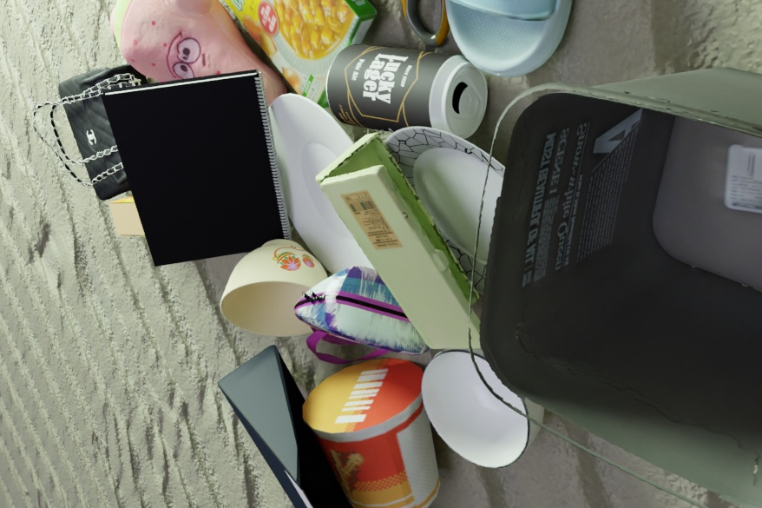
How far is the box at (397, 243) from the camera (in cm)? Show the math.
Edge pixels: (347, 150), (480, 351)
Physical size ≈ 20.4 cm
Size in the image = √((480 − 347)² + (351 − 150)²) = 241 px
Focal length ≈ 800 px
Depth = focal length × physical size ÷ size in the image = 800 × 20.4 ÷ 241 = 67.7 cm
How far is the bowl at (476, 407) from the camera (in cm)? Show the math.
Edge pixels: (426, 367), (525, 450)
Physical size ≈ 11.6 cm
Size in the image = √((525 − 426)² + (450 − 367)²) = 129 px
Depth = focal length × physical size ÷ size in the image = 800 × 11.6 ÷ 129 = 71.9 cm
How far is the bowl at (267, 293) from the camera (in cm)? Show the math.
Edge pixels: (228, 277), (327, 277)
Physical size ≈ 10.4 cm
Size in the image = 327 − 228 = 99 px
Depth = focal length × physical size ÷ size in the image = 800 × 10.4 ÷ 99 = 84.0 cm
